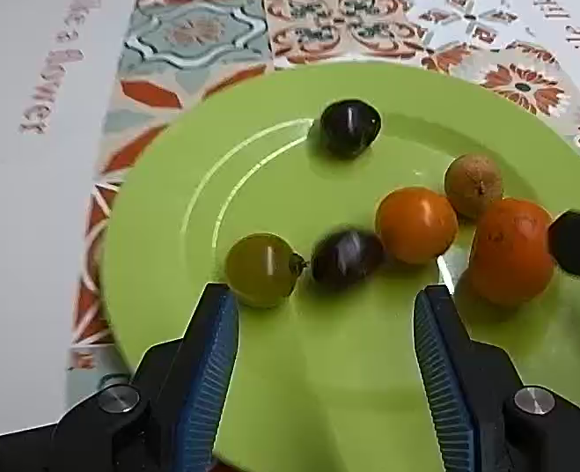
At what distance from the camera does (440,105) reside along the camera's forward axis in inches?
10.41

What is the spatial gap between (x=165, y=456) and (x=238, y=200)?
17.0cm

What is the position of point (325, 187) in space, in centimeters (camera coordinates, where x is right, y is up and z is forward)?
(1.6, 2.2, 24.6)

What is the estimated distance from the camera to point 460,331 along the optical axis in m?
0.103

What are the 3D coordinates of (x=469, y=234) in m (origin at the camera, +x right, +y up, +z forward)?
(0.078, -0.001, 0.227)

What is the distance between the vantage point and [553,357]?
178 millimetres

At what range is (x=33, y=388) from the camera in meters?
0.191

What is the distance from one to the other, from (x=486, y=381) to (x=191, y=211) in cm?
16.4

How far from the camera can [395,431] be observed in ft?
0.548

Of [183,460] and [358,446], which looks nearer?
[183,460]

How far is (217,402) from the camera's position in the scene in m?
0.108

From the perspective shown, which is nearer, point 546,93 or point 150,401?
point 150,401

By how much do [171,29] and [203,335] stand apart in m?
0.301

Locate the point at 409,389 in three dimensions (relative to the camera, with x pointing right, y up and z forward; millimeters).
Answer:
(41, -55, 184)

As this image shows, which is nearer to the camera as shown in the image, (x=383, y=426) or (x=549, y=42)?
(x=383, y=426)

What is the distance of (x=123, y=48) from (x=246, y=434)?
0.274 meters

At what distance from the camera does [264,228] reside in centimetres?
23.2

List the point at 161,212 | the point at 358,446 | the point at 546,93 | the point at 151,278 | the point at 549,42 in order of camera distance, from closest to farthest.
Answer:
the point at 358,446 → the point at 151,278 → the point at 161,212 → the point at 546,93 → the point at 549,42

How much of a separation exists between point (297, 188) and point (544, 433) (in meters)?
0.185

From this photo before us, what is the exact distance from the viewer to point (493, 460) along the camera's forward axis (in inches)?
2.88

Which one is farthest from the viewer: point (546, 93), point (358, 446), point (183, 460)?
point (546, 93)

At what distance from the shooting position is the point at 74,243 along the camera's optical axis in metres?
0.236

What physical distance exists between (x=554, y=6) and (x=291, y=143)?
11.09 inches
